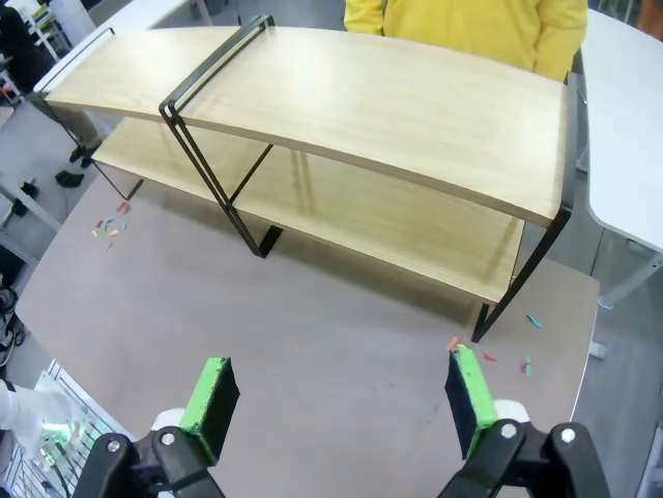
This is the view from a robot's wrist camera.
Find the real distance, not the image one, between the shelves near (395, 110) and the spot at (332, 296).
about 35.9 cm

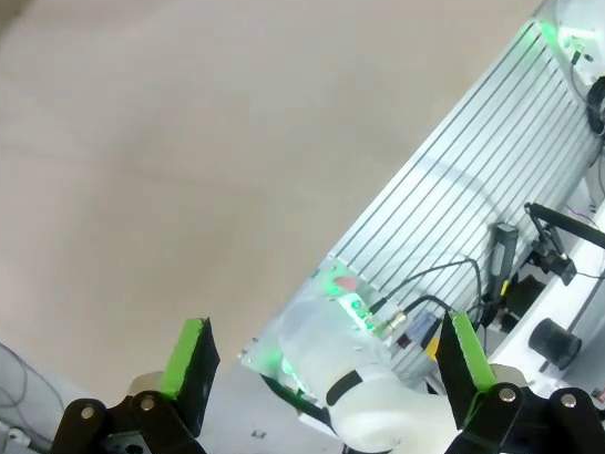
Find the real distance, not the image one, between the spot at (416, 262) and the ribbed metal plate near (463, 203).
about 14.3 cm

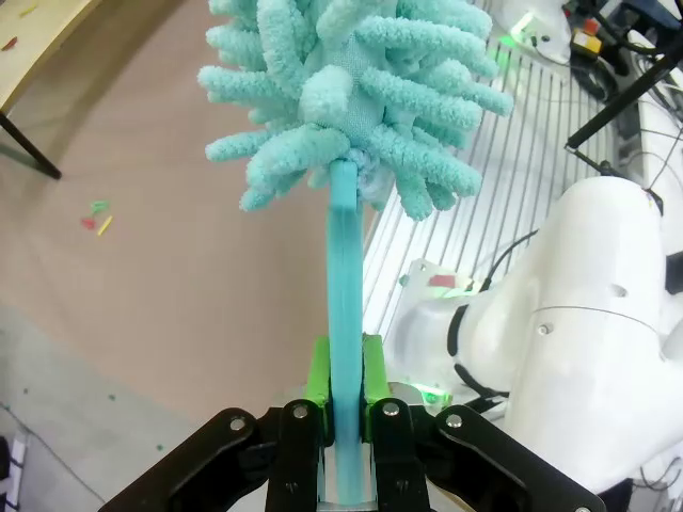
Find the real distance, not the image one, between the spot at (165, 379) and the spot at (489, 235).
about 55.2 cm

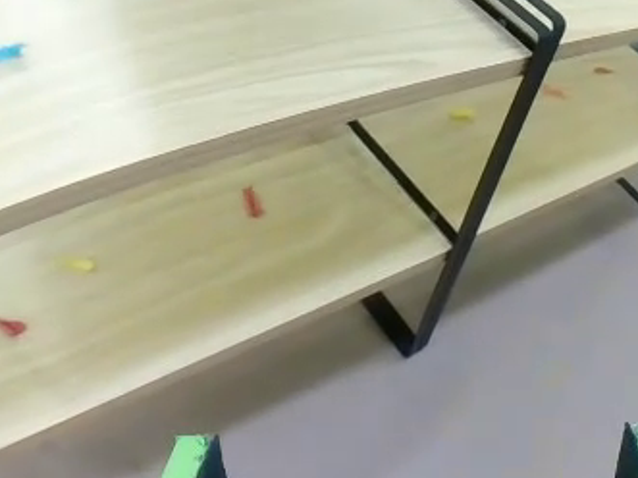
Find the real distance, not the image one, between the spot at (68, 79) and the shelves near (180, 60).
about 5.5 cm

